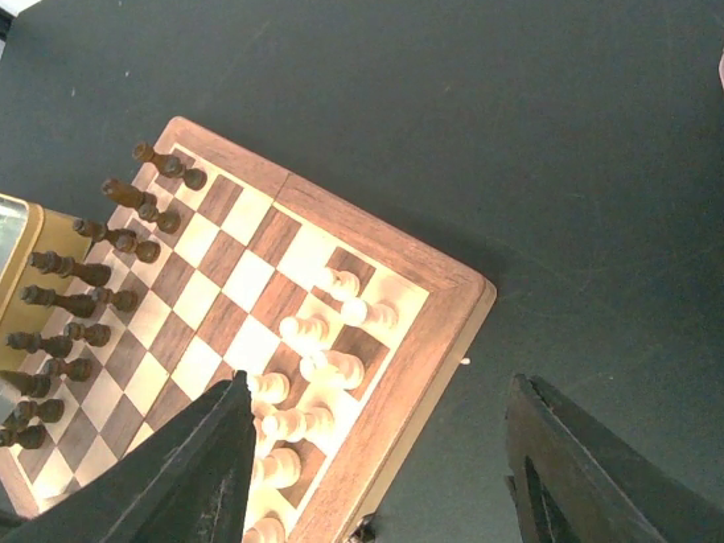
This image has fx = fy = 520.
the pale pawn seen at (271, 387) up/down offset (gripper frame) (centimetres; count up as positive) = -11.8
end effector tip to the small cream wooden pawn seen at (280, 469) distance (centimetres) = 18.0
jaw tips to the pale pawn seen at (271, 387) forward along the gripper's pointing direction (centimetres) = 13.0
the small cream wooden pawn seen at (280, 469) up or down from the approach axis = down
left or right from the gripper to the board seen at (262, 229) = left
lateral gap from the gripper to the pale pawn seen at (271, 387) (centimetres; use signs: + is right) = -5.3
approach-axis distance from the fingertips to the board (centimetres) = 21.5
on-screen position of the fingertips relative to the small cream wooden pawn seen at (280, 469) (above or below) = above
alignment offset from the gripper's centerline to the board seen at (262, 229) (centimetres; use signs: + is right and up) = -7.0, -6.9
